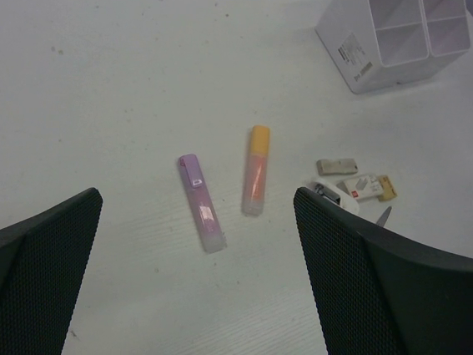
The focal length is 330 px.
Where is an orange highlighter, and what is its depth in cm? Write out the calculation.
Position in the image: (257, 166)
Opposite edges: (252, 215), (261, 125)
Size in pixels = sqrt((261 - 252)^2 + (215 - 125)^2) = 90 px
Physical size: about 11.8 cm
Distance from the camera = focal length * physical size / size in pixels = 330 * 11.8 / 90 = 43.3 cm
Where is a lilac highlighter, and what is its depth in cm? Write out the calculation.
Position in the image: (212, 237)
Opposite edges: (185, 155), (216, 251)
Size in pixels = sqrt((216 - 185)^2 + (251 - 155)^2) = 101 px
Physical size: about 11.7 cm
Distance from the camera = focal length * physical size / size in pixels = 330 * 11.7 / 101 = 38.2 cm
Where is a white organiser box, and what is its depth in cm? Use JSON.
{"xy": [386, 37], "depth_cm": 46.8}
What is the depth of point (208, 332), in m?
0.34
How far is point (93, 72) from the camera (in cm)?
43.1
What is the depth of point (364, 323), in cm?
8.6
